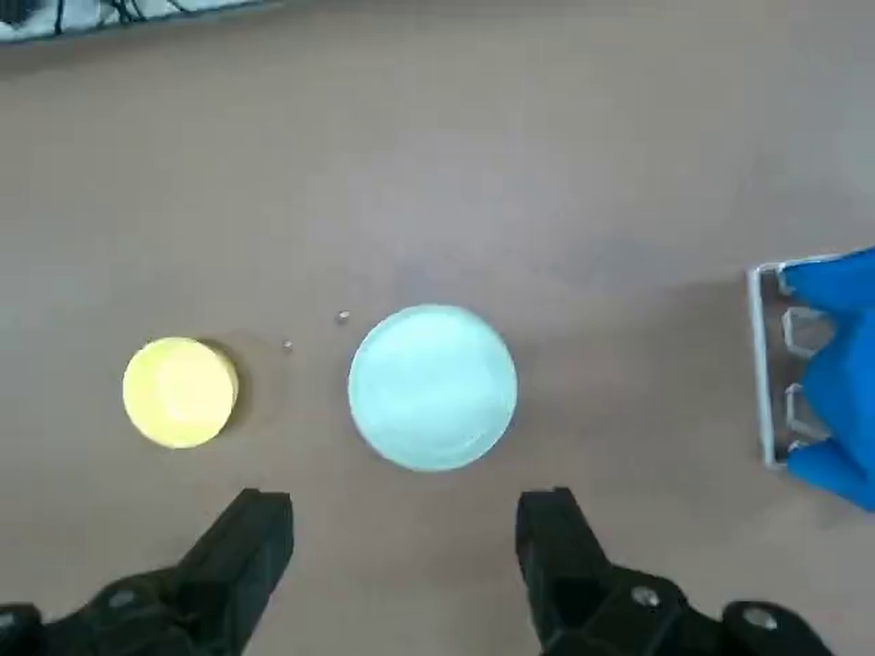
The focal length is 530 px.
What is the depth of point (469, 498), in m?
0.61
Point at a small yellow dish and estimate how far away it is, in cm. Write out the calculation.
Pixel: (178, 392)
Edges: (127, 366), (228, 417)
Size in the image = sqrt((228 - 127)^2 + (417 - 366)^2) = 113 px
Real size ≈ 11.7 cm
Depth = focal length * real size / size in the image = 530 * 11.7 / 113 = 54.9 cm
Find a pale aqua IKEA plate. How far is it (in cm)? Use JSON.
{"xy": [431, 387], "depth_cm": 59.8}
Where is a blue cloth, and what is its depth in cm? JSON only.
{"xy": [836, 369], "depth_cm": 47.0}
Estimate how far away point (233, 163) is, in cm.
57.8
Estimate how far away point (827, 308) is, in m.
0.50
